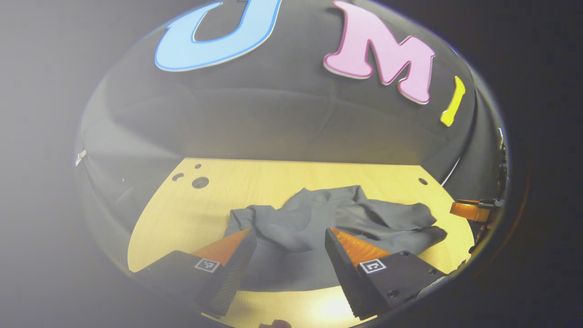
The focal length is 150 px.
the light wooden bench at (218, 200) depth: 33 cm
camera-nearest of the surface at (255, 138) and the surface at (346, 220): the surface at (346, 220)
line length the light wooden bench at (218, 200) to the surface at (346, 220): 31 cm
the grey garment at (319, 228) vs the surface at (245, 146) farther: the surface at (245, 146)
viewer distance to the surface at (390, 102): 28 cm
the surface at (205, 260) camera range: 7 cm
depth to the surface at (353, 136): 38 cm
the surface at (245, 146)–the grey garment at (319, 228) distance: 31 cm
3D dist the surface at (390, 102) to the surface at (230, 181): 51 cm
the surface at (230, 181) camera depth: 39 cm
